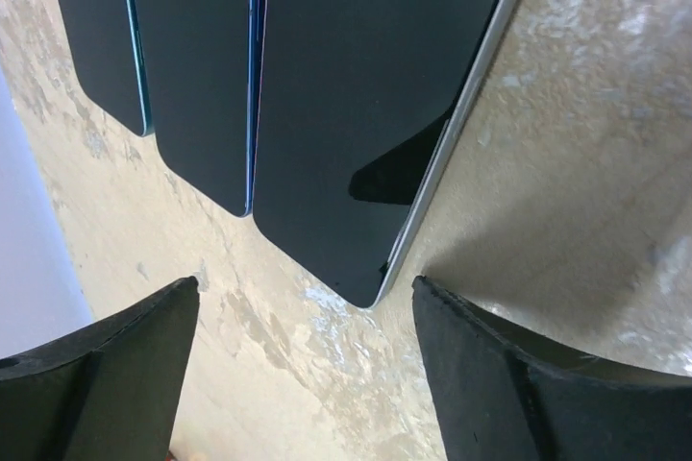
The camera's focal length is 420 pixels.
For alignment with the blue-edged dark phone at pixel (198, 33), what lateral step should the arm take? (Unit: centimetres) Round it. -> 4 to the left
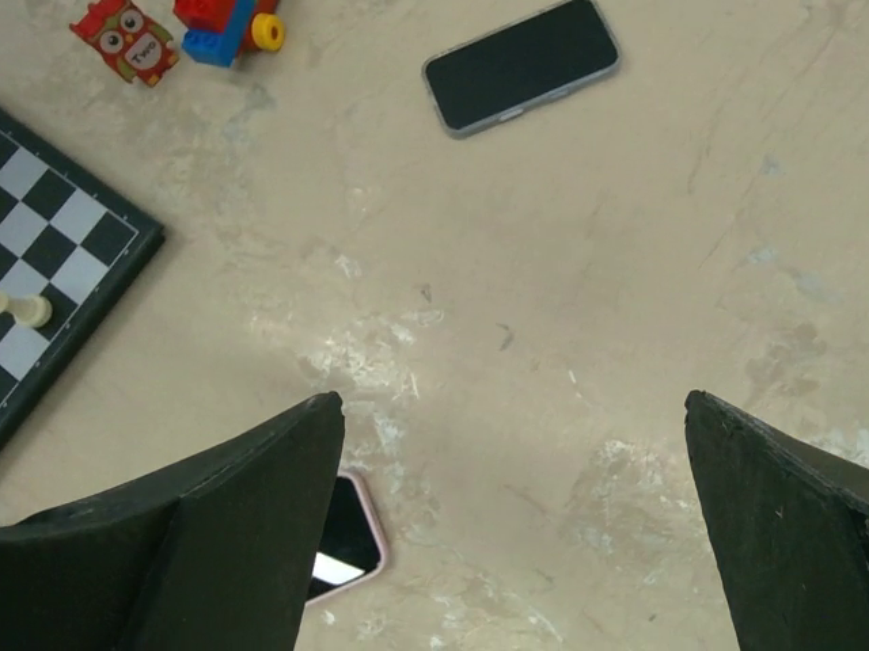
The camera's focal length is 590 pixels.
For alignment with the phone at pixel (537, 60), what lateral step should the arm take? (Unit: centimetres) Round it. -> 2 to the right
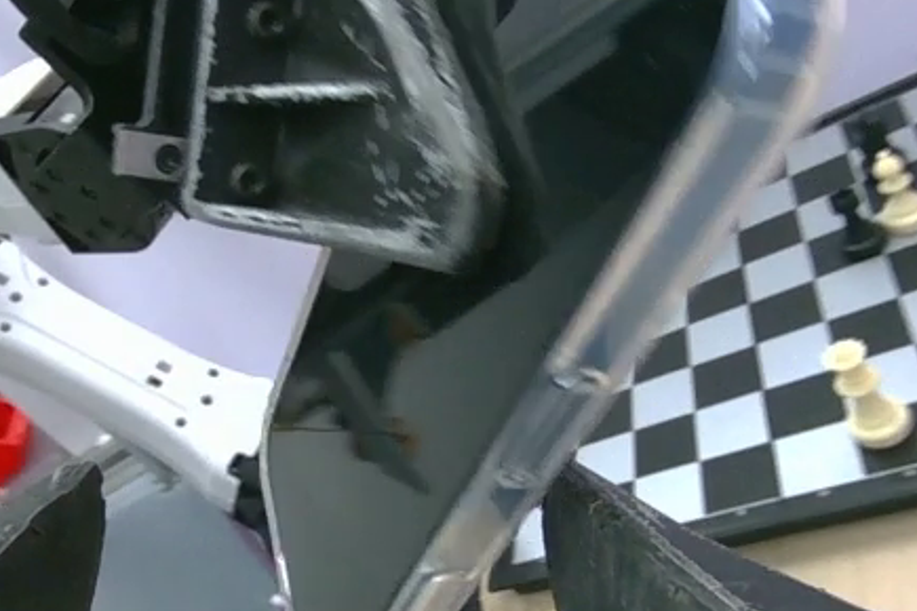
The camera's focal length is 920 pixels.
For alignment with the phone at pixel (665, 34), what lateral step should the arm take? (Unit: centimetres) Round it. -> 4 to the right
